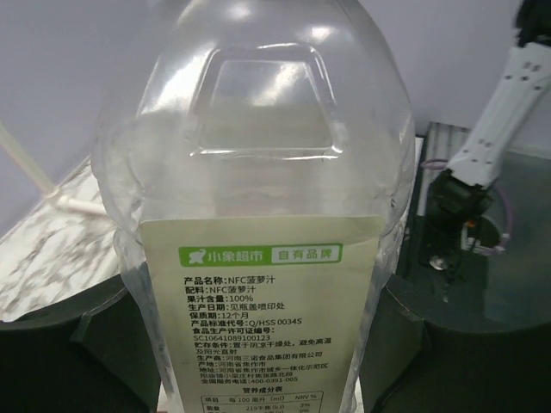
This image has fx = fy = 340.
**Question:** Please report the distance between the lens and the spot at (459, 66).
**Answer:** Roughly 702 mm.

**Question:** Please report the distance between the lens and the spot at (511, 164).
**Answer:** Roughly 730 mm.

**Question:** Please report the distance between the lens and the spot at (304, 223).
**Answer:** Roughly 72 mm.

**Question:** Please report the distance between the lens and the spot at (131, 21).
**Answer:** Roughly 818 mm.

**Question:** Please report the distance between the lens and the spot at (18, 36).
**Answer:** Roughly 589 mm.

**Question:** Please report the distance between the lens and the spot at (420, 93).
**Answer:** Roughly 773 mm.

